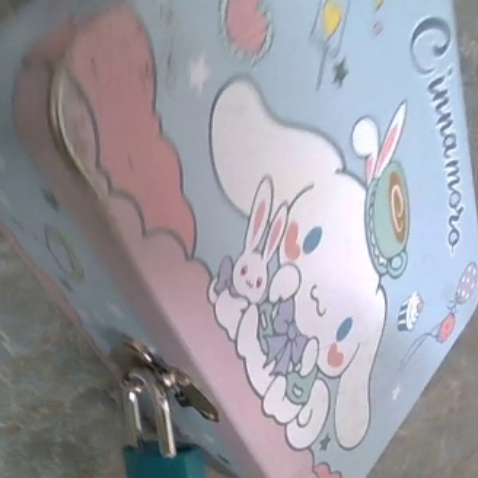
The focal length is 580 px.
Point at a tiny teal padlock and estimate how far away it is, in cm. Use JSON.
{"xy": [166, 471], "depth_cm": 15.3}
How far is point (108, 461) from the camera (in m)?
0.221
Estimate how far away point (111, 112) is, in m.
0.098
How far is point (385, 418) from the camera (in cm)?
20.3
